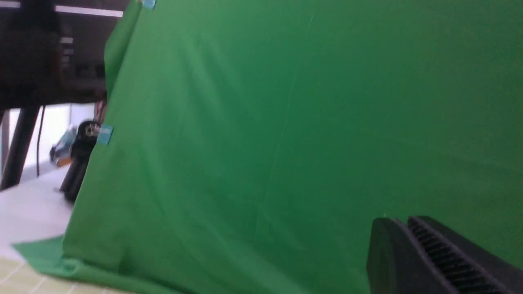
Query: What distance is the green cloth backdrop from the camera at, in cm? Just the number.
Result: 70.0
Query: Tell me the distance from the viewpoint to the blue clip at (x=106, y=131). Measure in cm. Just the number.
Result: 71.2
